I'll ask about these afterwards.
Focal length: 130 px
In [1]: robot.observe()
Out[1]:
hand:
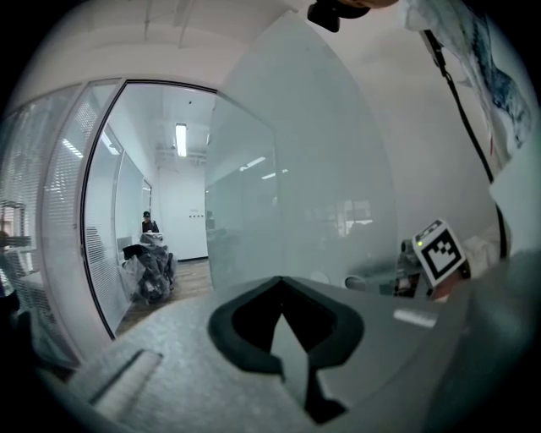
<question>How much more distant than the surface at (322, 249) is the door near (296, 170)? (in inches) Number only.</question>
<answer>1.6</answer>
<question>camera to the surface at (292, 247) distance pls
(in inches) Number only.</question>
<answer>12.1</answer>
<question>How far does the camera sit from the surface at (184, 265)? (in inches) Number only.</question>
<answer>110.2</answer>
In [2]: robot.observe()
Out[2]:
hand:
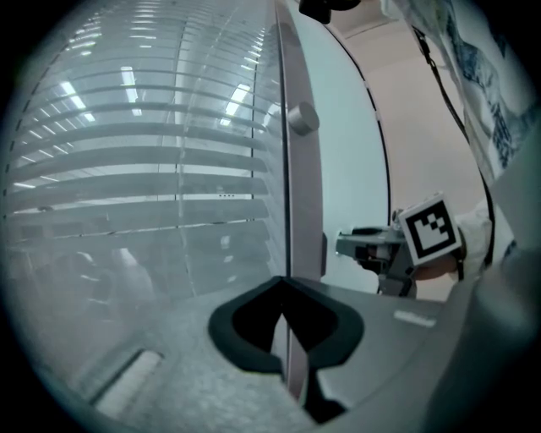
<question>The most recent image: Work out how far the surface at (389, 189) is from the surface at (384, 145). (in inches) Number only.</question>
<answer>10.8</answer>
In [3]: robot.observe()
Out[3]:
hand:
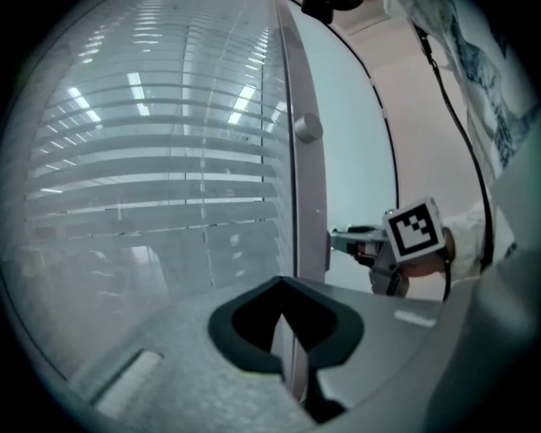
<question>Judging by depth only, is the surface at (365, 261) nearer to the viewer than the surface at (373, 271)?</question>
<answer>no</answer>
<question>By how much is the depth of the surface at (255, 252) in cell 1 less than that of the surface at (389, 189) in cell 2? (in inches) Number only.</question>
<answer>7.5</answer>
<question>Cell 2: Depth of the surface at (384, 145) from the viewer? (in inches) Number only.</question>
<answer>23.2</answer>
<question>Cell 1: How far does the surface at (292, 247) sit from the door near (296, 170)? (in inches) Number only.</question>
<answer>7.4</answer>
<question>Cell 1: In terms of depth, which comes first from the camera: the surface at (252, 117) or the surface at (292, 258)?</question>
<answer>surface at (292, 258)</answer>
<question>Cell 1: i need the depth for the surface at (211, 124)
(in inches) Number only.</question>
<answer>29.1</answer>
